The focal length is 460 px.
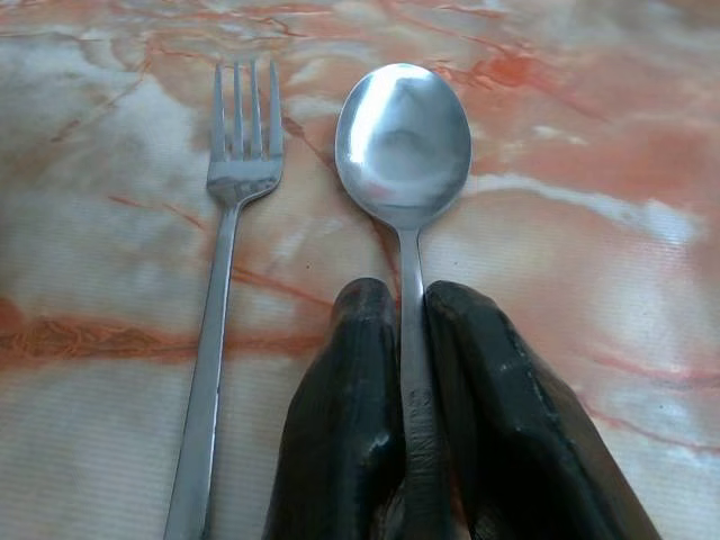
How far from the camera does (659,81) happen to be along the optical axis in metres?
0.16

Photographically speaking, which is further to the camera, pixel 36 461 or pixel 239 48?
pixel 239 48

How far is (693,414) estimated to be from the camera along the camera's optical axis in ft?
0.30

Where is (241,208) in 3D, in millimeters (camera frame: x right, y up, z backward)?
(-33, 15, -124)

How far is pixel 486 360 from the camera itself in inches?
2.82

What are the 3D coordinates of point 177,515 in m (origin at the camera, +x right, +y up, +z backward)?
(-0.032, -0.044, -0.079)

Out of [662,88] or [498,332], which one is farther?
[662,88]

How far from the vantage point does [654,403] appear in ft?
0.30

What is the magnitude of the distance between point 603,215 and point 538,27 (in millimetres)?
104

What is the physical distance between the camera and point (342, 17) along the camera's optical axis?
0.625 ft

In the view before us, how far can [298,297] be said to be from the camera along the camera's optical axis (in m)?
0.11

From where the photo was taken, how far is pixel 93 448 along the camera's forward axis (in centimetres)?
8.7

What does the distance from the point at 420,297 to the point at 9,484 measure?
3.49 inches

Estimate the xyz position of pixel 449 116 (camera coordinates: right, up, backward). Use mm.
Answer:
(28, 46, -142)

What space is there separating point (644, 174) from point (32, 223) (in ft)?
0.56

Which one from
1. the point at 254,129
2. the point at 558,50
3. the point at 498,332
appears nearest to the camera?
the point at 498,332

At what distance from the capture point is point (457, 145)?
13.7cm

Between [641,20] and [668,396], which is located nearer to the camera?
[668,396]

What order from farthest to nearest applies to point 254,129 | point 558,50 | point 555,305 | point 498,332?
point 558,50, point 254,129, point 555,305, point 498,332

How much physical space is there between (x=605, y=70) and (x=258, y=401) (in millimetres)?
164

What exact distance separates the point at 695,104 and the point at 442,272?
0.377 ft

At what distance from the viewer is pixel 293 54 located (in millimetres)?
170
